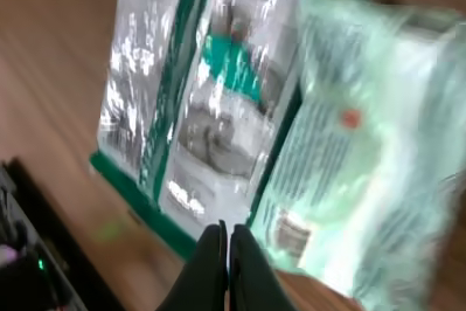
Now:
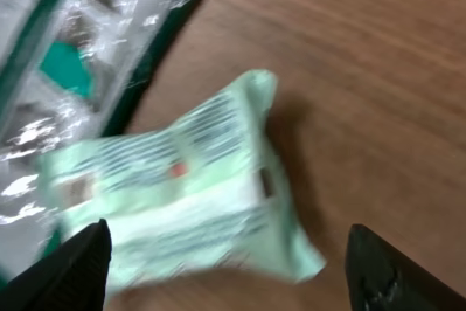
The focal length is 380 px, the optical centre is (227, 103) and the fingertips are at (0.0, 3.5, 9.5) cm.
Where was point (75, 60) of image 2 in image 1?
[235, 56]
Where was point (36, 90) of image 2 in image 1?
[205, 90]
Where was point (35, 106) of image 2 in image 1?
[208, 107]
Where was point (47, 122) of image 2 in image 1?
[222, 123]
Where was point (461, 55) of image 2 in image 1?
out of view
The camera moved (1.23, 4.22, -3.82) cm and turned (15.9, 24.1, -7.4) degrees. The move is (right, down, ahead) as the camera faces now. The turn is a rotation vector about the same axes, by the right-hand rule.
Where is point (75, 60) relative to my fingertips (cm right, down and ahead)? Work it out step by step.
In image 1: (235, 56)
Lens distortion: small
With the camera's turn undone = (235, 56) rotated by (-15.9, -24.1, 7.4) degrees = (65, 154)
Disparity in y = 154 − 60 = 94 px
Pixels from centre = 154 − 103 = 51 px
Depth = (focal length × move down − pixels from centre × move ahead) / disparity = (380 × 4.22 − 51 × (-3.82)) / 94 = (1603.6 − (-194.82)) / 94 = 1798.42 / 94 = 19.1 cm
Right of the camera = (x − centre x) × depth / focal length = (75 − 227) × 19.1 / 380 = -7.6 cm
Down from the camera = (y − centre y) × depth / focal length = (60 − 103) × 19.1 / 380 = -2.2 cm
From the fingertips = (right, down, depth) − fingertips = (-7.6, -2.2, 19.1) − (0.0, 3.5, 9.5) = (-7.6, -5.7, 9.6) cm
Would closing now pinch that exact spot? no
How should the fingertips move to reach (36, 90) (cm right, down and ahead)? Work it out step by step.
In image 1: (205, 90)
Lens distortion: small
With the camera's turn undone = (205, 90) rotated by (-15.9, -24.1, 7.4) degrees = (20, 189)
Disparity in y = 189 − 90 = 99 px
Pixels from centre = 189 − 103 = 86 px
Depth = (focal length × move down − pixels from centre × move ahead) / disparity = (380 × 4.22 − 86 × (-3.82)) / 99 = (1603.6 − (-328.52)) / 99 = 1932.12 / 99 = 19.5 cm
Right of the camera = (x − centre x) × depth / focal length = (36 − 227) × 19.5 / 380 = -9.8 cm
Down from the camera = (y − centre y) × depth / focal length = (90 − 103) × 19.5 / 380 = -0.7 cm
From the fingertips = (right, down, depth) − fingertips = (-9.8, -0.7, 19.5) − (0.0, 3.5, 9.5) = (-9.8, -4.2, 10.0) cm
Would closing now pinch that exact spot? no
